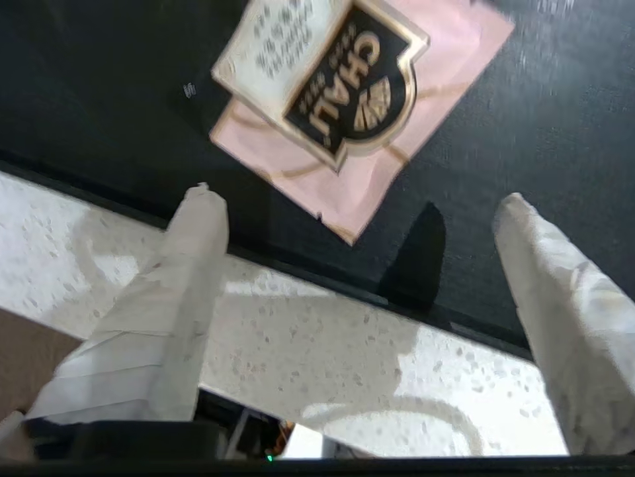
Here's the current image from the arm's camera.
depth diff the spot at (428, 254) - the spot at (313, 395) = -25 mm
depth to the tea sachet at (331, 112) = 146 mm
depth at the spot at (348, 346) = 178 mm
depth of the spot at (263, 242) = 164 mm
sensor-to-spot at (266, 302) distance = 175 mm
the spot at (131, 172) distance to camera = 162 mm
